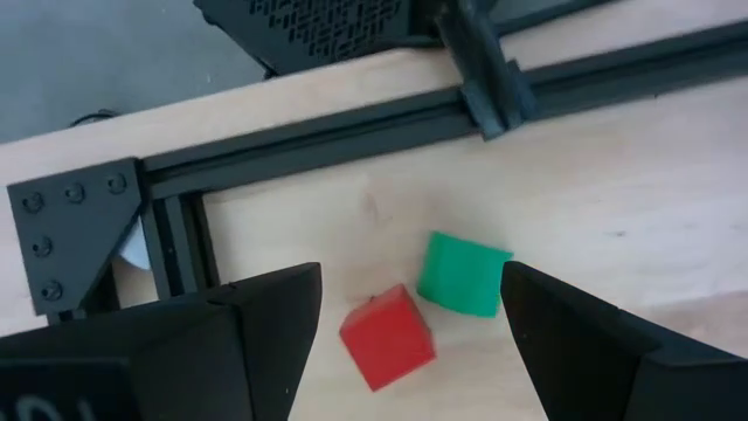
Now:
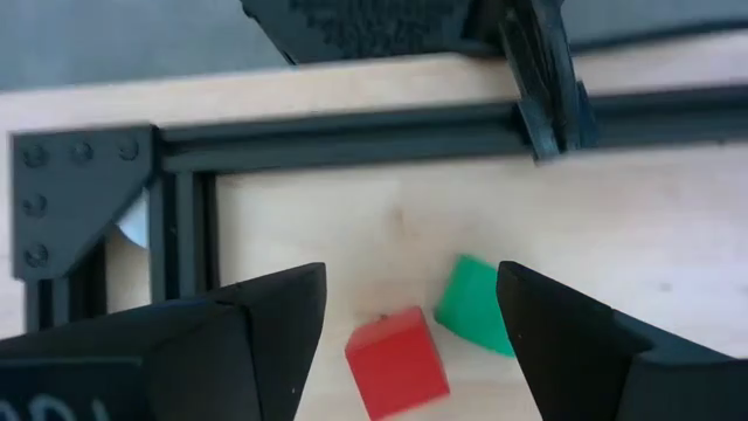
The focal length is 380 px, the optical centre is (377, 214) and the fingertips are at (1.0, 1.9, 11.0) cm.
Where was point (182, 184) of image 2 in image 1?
[172, 207]
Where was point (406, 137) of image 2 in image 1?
[366, 134]
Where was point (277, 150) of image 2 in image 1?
[252, 164]
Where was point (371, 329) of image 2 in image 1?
[361, 310]
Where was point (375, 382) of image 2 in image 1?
[371, 356]
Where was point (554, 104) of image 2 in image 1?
[491, 86]
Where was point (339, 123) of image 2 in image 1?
[306, 130]
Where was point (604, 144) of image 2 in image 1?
[545, 115]
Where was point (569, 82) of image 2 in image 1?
[500, 64]
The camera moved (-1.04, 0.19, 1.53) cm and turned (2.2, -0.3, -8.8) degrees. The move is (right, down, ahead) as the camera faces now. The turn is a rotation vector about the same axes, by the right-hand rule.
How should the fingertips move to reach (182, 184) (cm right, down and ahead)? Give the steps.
In image 1: (172, 207)
Lens distortion: small
Without the rotation = (172, 207) rotated by (-2.2, 0.3, 8.8) degrees = (177, 191)
Parallax in y = 191 − 184 = 7 px, too small to triangulate
Depth ≈ 15.5 cm
Right of the camera = (x − centre x) × depth ÷ focal length = (182 − 377) × 15.5 ÷ 380 = -8.0 cm
Down from the camera = (y − centre y) × depth ÷ focal length = (184 − 214) × 15.5 ÷ 380 = -1.2 cm
Offset = (right, down, depth) − fingertips = (-8.0, -1.2, 15.5) − (1.0, 1.9, 11.0) = (-9.0, -3.1, 4.5) cm
Between the fingers? no
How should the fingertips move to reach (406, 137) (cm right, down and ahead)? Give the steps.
In image 1: (366, 134)
Lens distortion: small
Without the rotation = (366, 134) rotated by (-2.2, 0.3, 8.8) degrees = (379, 148)
Parallax in x = 379 − 406 = -27 px
Pixels from centre = 379 − 377 = 2 px
Depth = (focal length × move right − pixels from centre × move ahead) ÷ parallax = (380 × (-1.04) − 2 × 1.53) ÷ (-27) = (-395.2 − 3.06) ÷ (-27) = -398.26 ÷ (-27) = 14.8 cm
Right of the camera = (x − centre x) × depth ÷ focal length = (406 − 377) × 14.8 ÷ 380 = 1.1 cm
Down from the camera = (y − centre y) × depth ÷ focal length = (137 − 214) × 14.8 ÷ 380 = -3.0 cm
Offset = (right, down, depth) − fingertips = (1.1, -3.0, 14.8) − (1.0, 1.9, 11.0) = (0.1, -4.9, 3.8) cm
Between the fingers? no
